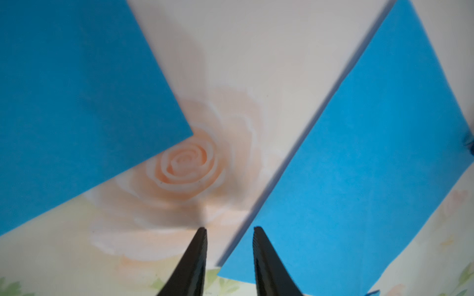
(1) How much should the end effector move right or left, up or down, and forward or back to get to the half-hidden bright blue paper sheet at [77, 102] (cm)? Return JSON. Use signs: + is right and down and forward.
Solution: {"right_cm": -6, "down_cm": -7, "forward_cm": 0}
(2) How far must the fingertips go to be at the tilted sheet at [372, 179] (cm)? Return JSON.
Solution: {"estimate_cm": 11}
